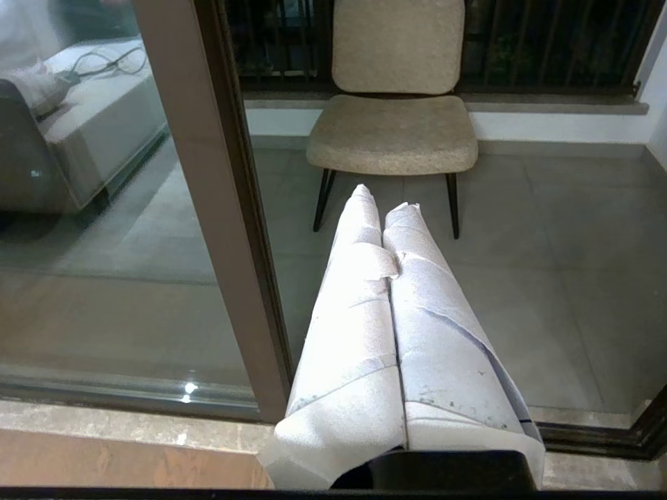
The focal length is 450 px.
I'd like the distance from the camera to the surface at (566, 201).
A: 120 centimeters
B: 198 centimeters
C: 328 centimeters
B
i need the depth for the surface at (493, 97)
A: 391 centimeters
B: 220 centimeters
B
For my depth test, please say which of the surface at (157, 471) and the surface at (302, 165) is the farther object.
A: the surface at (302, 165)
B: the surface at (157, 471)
A
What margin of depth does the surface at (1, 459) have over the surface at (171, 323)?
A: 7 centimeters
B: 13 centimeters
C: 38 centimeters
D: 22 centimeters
D
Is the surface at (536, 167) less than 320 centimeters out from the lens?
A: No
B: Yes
B
